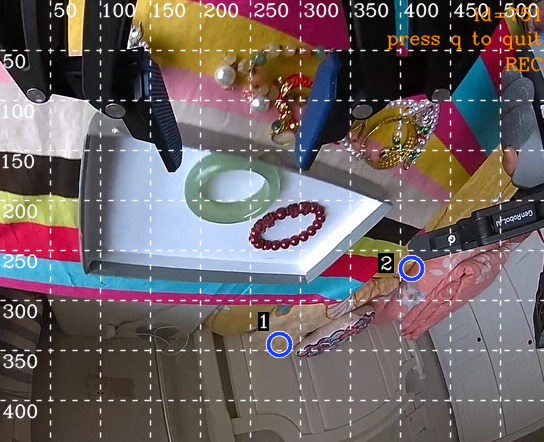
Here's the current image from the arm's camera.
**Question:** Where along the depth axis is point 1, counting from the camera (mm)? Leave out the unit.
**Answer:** 1047

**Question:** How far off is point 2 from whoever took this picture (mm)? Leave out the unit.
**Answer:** 1119

